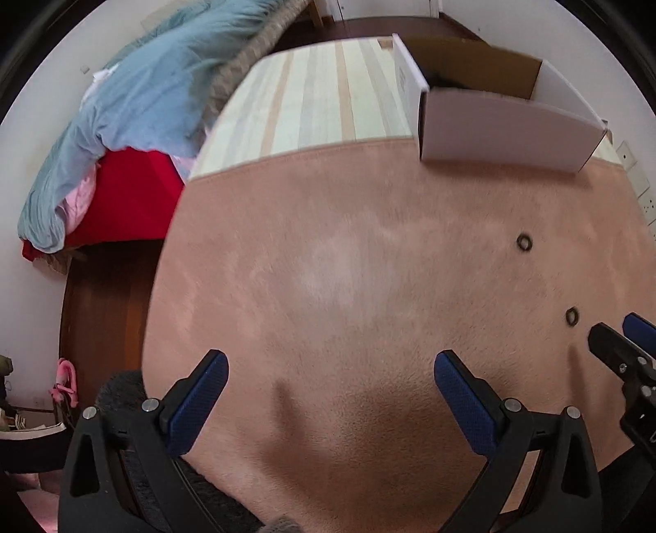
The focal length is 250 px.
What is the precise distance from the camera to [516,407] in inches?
2.37

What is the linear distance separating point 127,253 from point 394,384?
1230 millimetres

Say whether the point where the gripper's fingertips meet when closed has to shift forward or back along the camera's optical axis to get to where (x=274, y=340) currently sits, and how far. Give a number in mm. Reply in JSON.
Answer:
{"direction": "forward", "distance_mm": 31}

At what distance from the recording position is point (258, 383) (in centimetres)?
15.5

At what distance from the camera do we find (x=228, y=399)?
15.6 centimetres

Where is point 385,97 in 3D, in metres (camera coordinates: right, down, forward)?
(0.058, -0.191, 0.211)

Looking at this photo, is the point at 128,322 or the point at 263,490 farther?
the point at 128,322

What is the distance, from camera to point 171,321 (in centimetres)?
18.5

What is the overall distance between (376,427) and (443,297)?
0.295 ft

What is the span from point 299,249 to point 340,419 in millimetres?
118

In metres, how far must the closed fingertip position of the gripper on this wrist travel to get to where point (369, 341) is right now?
0.031

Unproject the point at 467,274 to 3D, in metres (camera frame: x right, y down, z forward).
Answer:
(0.089, -0.002, 0.146)

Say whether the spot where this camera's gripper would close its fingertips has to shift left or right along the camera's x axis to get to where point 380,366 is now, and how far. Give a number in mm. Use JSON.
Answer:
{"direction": "right", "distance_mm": 31}

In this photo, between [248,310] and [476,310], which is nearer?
[476,310]

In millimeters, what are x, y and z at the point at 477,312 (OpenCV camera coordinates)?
(93, 21, 138)

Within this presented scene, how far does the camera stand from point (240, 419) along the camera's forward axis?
15.0 centimetres

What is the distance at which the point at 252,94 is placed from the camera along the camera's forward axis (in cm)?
26.7

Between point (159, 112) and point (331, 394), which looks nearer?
point (331, 394)

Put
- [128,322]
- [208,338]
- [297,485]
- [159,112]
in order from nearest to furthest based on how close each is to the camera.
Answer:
1. [297,485]
2. [208,338]
3. [159,112]
4. [128,322]

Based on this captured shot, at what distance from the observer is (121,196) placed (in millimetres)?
396

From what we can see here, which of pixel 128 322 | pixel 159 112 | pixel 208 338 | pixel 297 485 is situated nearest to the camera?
pixel 297 485

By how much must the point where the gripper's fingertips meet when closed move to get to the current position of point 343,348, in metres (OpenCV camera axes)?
(0.009, 0.008, 0.021)

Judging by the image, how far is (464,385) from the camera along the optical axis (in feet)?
0.262

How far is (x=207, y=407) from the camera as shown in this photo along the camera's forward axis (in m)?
0.084

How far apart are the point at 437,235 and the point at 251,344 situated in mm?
147

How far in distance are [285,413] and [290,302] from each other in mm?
75

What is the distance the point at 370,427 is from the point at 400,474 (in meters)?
0.041
